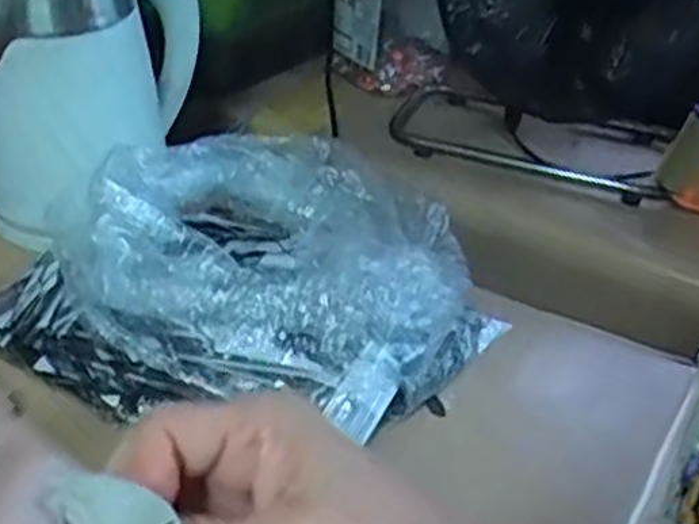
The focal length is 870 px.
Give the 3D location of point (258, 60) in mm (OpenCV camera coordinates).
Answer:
(-102, -224, 959)

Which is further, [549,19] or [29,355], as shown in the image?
[549,19]

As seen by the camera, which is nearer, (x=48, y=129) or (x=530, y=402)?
(x=48, y=129)

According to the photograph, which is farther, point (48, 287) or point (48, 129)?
point (48, 129)

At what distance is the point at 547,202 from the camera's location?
847 millimetres

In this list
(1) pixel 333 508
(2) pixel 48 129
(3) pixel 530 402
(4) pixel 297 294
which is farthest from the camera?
(3) pixel 530 402

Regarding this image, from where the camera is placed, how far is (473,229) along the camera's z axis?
0.845 m

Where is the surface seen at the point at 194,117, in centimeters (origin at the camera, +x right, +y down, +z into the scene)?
(-18.0, -16.8, 99.7)

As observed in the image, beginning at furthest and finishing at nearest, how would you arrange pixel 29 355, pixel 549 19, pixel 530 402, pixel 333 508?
1. pixel 549 19
2. pixel 530 402
3. pixel 29 355
4. pixel 333 508

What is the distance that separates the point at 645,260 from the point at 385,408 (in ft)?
1.157

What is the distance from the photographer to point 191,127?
100.1cm

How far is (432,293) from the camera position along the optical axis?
506 millimetres

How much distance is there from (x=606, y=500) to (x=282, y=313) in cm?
39.6

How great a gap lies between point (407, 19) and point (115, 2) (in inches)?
17.95

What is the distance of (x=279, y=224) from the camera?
649 mm

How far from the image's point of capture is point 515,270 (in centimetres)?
85.3

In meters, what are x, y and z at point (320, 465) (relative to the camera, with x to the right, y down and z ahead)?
(-0.009, 0.063, 0.269)

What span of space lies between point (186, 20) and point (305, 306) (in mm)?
352

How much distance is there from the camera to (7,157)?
63.7 cm

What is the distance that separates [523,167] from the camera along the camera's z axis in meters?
0.872

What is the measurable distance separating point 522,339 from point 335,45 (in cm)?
48.3

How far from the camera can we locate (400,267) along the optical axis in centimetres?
51.5

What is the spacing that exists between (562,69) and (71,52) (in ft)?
1.677
